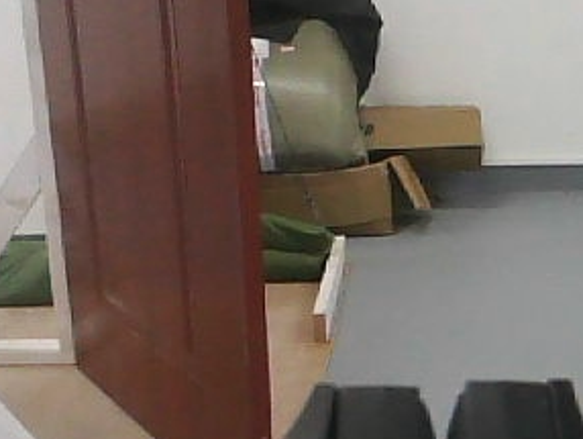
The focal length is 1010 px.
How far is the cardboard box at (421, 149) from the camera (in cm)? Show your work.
Actual span ≈ 24.3 cm
Opposite edges: (421, 107), (421, 174)
Apparent span = 174 − 107 = 67 px
Distance from the camera = focal length × actual span / apparent span = 1010 × 24.3 / 67 = 366.3 cm
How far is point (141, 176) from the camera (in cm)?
185.0
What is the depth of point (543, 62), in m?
3.804
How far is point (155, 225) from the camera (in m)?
1.838
